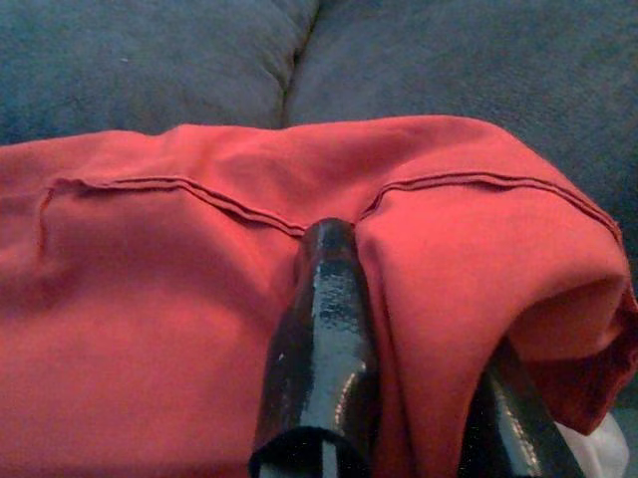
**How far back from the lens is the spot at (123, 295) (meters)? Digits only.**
0.099

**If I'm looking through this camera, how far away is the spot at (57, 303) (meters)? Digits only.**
0.101

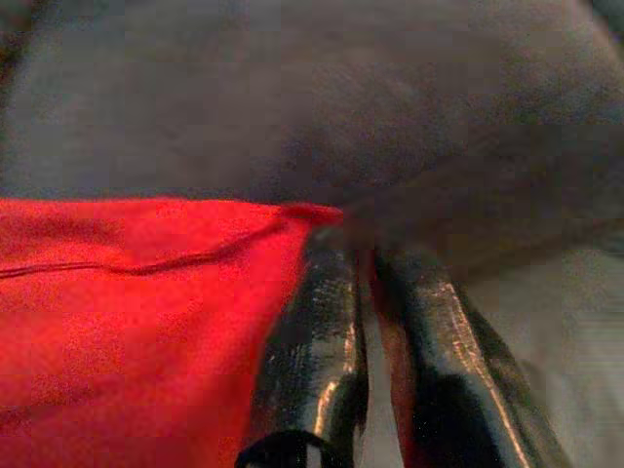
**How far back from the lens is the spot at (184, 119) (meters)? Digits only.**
0.255

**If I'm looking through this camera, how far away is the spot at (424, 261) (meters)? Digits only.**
0.072

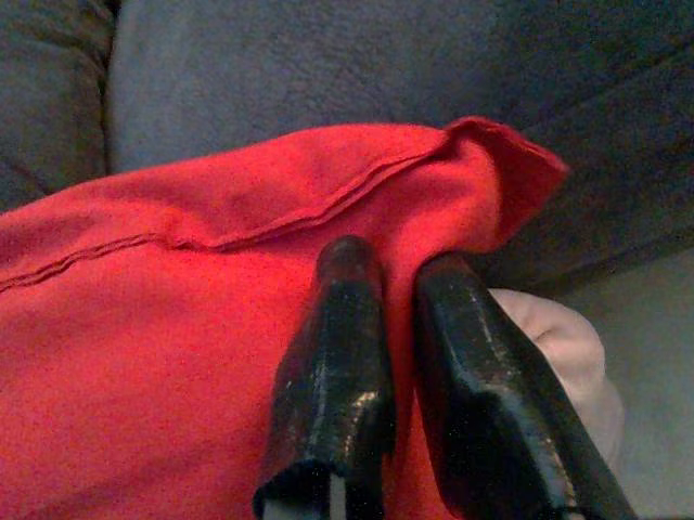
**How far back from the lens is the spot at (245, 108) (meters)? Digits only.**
0.185

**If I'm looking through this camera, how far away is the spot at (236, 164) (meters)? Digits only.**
0.120

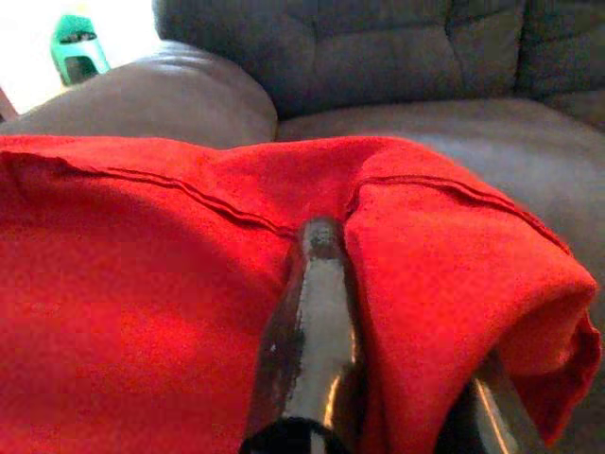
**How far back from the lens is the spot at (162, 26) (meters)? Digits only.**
0.686

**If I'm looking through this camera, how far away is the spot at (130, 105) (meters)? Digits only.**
0.411

